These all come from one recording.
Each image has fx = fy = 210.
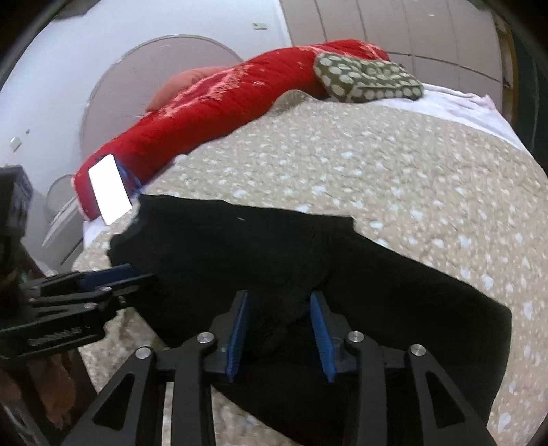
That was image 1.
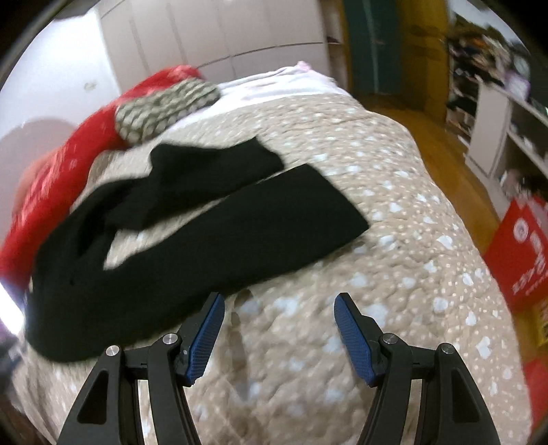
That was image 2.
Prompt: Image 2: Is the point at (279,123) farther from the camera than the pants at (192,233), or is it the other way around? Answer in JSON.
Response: {"value": "point at (279,123)"}

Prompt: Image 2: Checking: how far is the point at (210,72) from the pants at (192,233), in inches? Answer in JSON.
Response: {"value_in": 82.6}

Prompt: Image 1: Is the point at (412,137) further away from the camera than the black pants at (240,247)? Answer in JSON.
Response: {"value": true}

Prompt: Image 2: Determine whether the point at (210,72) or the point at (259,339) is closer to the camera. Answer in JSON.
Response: {"value": "point at (259,339)"}

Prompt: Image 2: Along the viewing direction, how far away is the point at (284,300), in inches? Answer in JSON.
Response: {"value_in": 5.5}

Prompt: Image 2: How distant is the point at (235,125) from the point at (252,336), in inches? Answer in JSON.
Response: {"value_in": 15.9}

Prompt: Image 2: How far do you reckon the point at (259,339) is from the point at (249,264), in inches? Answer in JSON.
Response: {"value_in": 2.1}

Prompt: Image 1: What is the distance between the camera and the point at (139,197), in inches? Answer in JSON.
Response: {"value_in": 11.0}

